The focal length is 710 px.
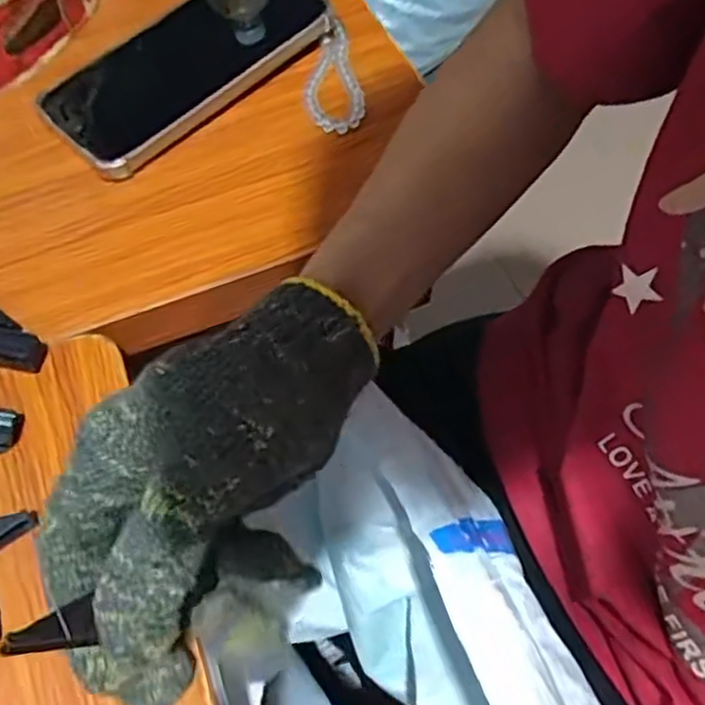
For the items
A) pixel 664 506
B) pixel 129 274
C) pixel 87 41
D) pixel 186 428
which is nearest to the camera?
pixel 186 428

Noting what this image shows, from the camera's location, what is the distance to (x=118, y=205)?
1.205ft

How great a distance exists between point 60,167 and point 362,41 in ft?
0.634

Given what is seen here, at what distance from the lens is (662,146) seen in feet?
0.886

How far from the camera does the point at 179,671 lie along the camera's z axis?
9.27 inches

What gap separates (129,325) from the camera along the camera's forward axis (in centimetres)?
33.6

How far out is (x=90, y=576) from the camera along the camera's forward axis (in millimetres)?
227

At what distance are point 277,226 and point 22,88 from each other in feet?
0.634

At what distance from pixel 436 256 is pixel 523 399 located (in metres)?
0.120

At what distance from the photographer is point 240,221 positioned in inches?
14.14

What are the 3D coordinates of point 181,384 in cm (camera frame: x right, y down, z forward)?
(-5.5, 1.0, 22.7)

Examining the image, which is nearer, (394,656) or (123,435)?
(123,435)

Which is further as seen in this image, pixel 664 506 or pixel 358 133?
pixel 358 133

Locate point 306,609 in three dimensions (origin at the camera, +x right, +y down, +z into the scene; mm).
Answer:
(-30, 165, 459)

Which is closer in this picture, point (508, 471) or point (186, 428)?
point (186, 428)

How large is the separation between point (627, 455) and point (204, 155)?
0.259m

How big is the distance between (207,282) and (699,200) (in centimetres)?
20.8

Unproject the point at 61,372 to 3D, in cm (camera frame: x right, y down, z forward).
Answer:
(-13.1, 0.9, 31.2)

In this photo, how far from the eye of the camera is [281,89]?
40.8cm

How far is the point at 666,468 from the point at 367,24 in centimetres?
30.9

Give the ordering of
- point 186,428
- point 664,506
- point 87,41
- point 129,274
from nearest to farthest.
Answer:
point 186,428 → point 664,506 → point 129,274 → point 87,41

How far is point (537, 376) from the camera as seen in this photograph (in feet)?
1.252

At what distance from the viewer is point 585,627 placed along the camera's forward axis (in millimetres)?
326
